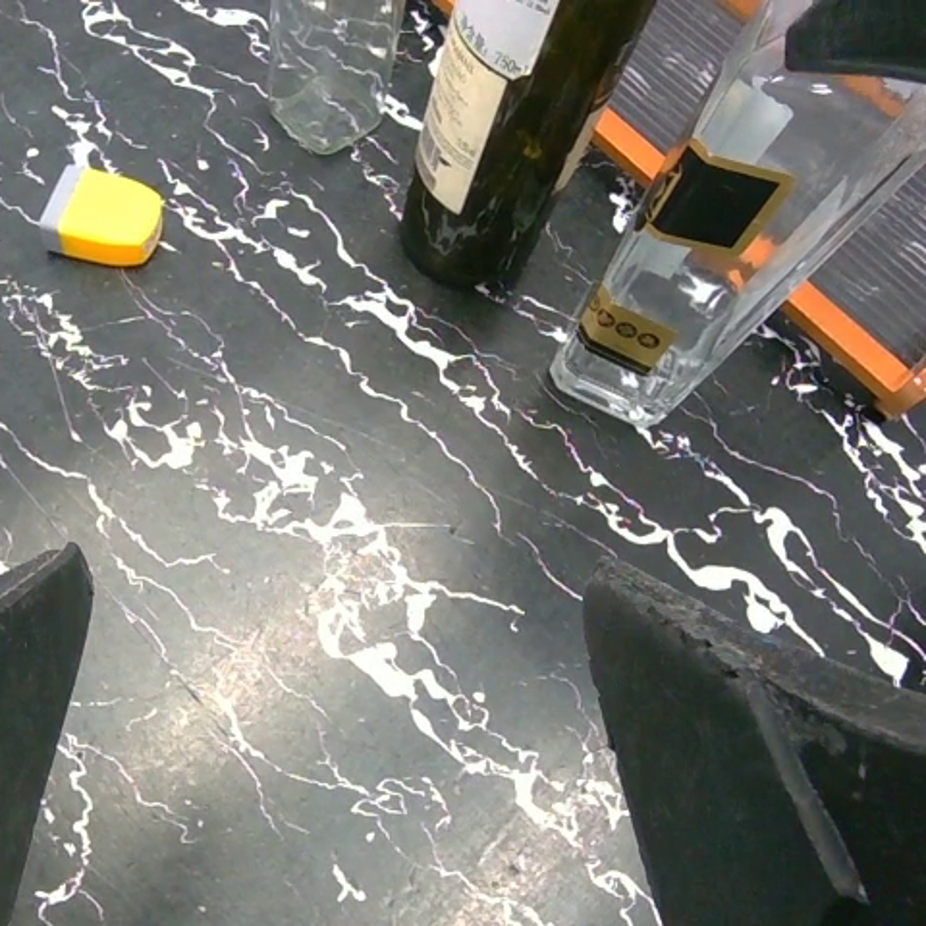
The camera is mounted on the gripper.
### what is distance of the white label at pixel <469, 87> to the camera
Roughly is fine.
34 centimetres

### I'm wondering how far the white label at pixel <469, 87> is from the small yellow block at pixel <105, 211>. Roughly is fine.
19 centimetres

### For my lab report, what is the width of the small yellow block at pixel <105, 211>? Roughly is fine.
5 centimetres

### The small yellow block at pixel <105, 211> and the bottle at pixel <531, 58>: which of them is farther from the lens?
the small yellow block

